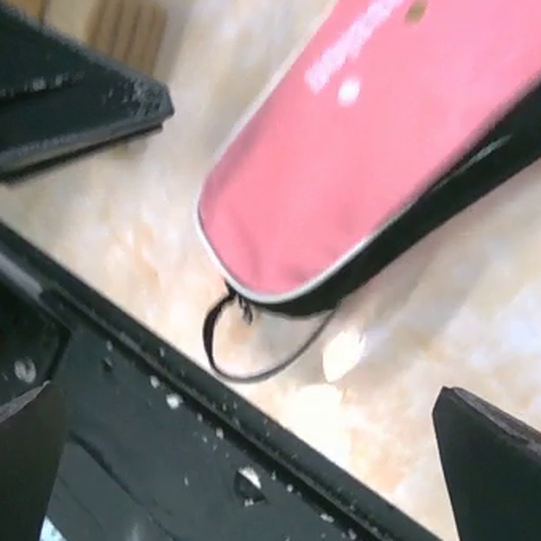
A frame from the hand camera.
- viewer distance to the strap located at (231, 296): 0.304 m
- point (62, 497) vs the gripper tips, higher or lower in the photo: lower
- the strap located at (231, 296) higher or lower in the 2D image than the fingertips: higher
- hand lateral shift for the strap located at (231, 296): left 0.012 m
